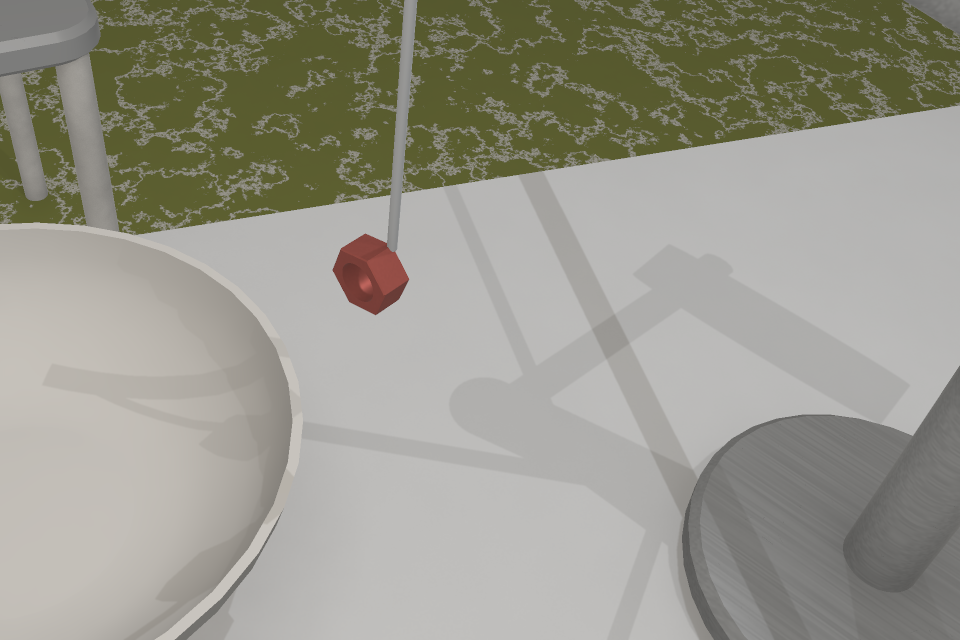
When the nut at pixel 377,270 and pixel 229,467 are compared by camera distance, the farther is pixel 229,467.
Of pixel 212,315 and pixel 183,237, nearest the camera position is pixel 212,315.
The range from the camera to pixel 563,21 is 1.853 m.
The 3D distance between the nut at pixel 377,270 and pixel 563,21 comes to 1.699 m.
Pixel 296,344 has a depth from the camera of 0.382 m.
